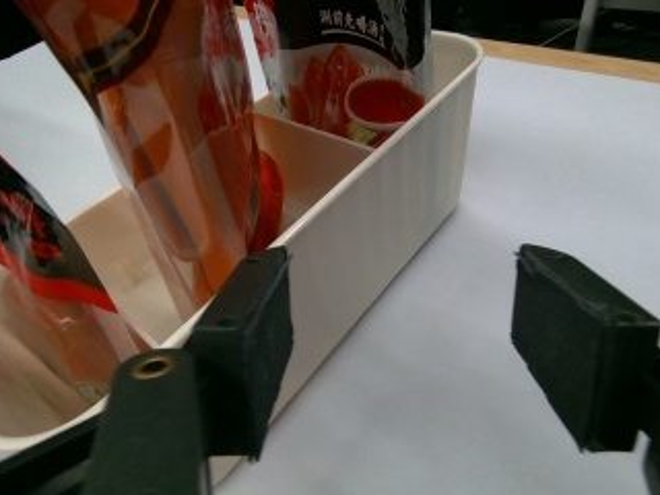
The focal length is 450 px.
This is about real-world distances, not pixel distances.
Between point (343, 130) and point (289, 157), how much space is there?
0.150 ft

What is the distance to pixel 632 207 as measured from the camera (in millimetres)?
241

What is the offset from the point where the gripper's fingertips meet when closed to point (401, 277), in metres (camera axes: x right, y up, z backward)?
(0.020, -0.007, -0.122)

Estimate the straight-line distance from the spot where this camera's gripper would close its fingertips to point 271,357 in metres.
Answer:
0.042

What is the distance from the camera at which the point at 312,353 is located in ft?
0.600

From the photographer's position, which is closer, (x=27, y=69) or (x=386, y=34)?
(x=386, y=34)

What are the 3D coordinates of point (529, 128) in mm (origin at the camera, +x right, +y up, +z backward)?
(141, 84, -305)

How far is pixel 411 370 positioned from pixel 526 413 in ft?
0.166

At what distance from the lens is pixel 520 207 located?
255mm

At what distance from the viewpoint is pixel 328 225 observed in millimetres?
151

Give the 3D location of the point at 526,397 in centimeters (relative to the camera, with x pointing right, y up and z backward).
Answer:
(8.3, -6.3, -18.1)

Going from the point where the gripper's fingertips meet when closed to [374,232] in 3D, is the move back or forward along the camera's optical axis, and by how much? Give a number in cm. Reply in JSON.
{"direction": "forward", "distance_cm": 6.8}

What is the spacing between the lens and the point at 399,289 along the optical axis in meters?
0.228

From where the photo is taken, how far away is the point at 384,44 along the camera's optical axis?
183 millimetres

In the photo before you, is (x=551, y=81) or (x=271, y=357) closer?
(x=271, y=357)

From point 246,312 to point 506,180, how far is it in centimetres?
23.9

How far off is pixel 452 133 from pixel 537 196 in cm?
9.1

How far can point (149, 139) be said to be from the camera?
0.334 feet

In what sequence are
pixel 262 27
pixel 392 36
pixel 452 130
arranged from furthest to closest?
pixel 262 27, pixel 452 130, pixel 392 36

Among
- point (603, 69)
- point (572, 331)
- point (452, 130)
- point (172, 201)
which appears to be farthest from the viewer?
point (603, 69)

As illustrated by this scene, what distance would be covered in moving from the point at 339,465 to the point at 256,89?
337mm

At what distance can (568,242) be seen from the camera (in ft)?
0.761

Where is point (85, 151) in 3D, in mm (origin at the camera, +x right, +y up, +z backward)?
(-201, 79, -384)

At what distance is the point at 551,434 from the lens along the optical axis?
17.0 cm

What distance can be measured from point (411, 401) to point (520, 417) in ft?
0.147

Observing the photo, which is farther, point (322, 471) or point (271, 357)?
point (322, 471)

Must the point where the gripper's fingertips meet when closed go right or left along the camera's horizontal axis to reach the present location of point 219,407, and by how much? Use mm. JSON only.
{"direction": "left", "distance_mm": 35}
